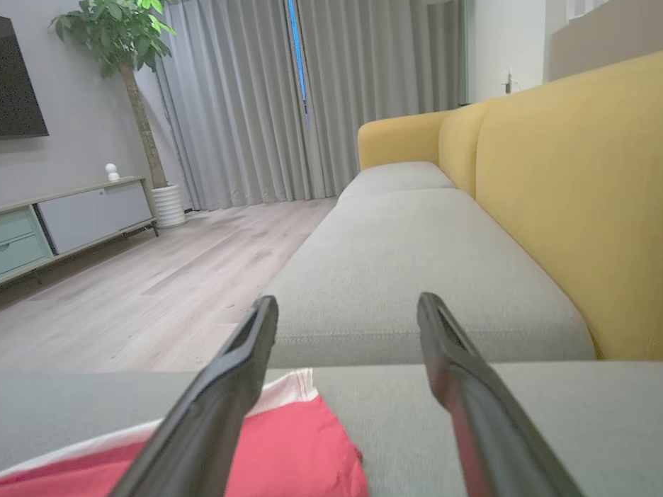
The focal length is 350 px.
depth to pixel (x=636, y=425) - 10 inches
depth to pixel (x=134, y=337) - 52 inches
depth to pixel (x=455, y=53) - 122 inches
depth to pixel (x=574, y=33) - 47 inches
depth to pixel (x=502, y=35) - 78 inches
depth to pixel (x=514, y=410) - 3 inches
